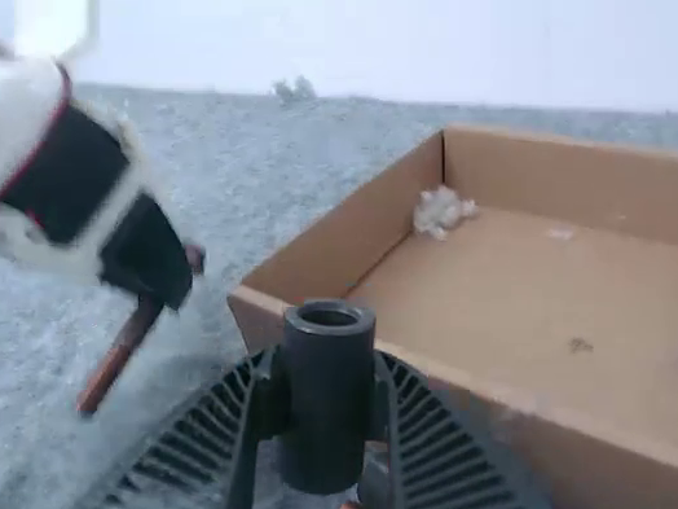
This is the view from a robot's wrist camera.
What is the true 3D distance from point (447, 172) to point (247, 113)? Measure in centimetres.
approximately 22.1 cm
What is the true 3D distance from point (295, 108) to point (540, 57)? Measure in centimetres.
approximately 18.0 cm
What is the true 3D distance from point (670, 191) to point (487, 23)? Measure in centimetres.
approximately 19.9 cm
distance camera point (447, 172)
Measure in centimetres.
approximately 29.6 cm
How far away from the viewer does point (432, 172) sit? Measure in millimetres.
approximately 289 mm
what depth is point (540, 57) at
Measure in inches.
approximately 15.1 in
